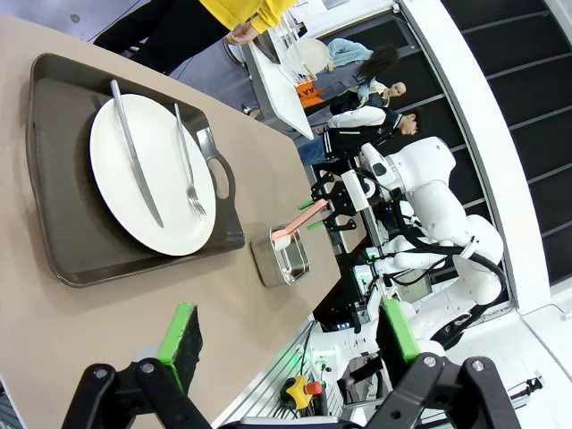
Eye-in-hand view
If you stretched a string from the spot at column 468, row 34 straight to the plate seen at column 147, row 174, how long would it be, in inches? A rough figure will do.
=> 203
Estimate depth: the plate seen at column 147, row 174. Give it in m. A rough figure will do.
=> 0.43
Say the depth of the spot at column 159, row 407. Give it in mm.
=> 79
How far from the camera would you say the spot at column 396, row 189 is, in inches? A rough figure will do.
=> 25
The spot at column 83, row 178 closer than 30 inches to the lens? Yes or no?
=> yes
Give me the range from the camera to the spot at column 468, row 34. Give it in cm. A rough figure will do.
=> 371
